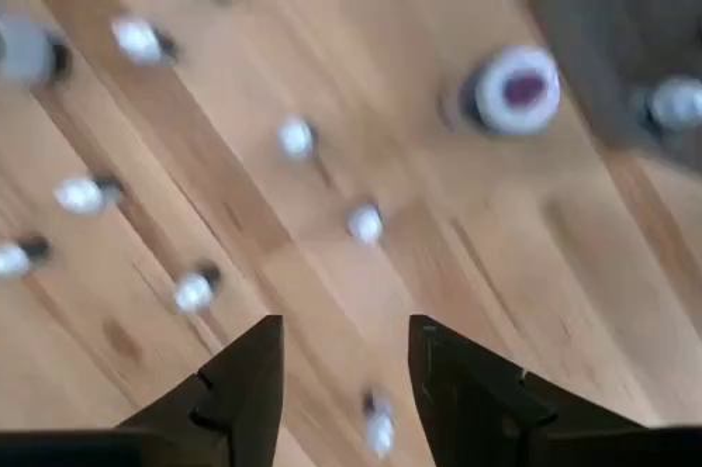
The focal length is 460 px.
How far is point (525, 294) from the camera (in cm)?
27.9
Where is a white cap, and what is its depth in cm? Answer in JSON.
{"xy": [363, 222], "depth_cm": 24.6}
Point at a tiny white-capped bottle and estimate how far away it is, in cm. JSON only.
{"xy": [85, 194], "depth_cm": 26.7}
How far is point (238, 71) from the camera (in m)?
0.27
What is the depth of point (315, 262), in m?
0.29
